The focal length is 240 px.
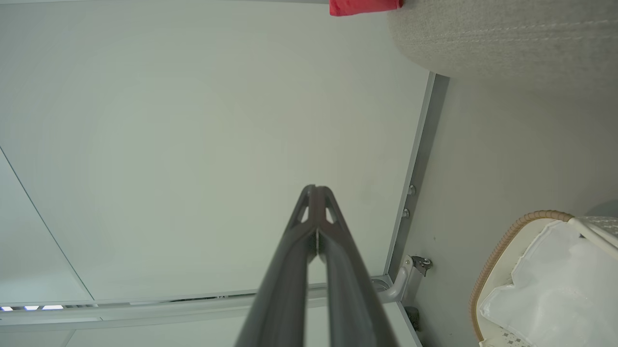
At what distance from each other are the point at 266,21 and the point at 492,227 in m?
0.74

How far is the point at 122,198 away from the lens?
717 millimetres

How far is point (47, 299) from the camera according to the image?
88.0cm

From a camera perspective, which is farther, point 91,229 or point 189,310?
point 189,310

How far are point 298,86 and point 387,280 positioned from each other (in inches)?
35.96

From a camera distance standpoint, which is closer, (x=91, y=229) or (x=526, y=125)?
(x=526, y=125)

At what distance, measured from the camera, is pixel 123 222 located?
2.486 ft

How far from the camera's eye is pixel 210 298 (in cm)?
95.1

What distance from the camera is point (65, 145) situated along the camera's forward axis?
2.019 feet

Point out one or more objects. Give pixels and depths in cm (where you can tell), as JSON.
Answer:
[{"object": "clothing", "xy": [364, 6]}, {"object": "seat", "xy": [506, 44], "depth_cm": 16.7}, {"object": "basket", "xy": [499, 250], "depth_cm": 38.3}]

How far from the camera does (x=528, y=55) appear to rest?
159 millimetres

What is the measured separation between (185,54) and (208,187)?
364 millimetres

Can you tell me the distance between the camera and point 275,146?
27.68 inches

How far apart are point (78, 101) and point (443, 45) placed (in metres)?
0.80

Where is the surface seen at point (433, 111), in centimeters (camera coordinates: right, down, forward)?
(40.2, -25.8, 74.3)

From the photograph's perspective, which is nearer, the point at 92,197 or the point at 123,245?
the point at 92,197

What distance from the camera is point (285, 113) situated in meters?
0.66

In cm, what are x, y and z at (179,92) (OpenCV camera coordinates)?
(-32.9, -25.6, 59.9)
